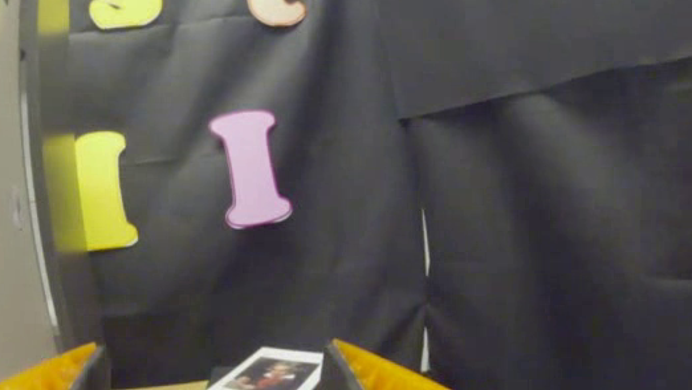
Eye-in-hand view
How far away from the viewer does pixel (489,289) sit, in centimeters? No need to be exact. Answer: 108 cm.
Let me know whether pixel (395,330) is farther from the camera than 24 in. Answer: Yes.
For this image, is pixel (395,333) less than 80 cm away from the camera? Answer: No.
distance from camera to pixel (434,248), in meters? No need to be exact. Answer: 1.25 m.
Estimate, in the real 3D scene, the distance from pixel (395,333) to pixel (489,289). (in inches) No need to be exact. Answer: 14 in.
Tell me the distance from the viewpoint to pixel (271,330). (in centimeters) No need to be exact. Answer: 111 cm.
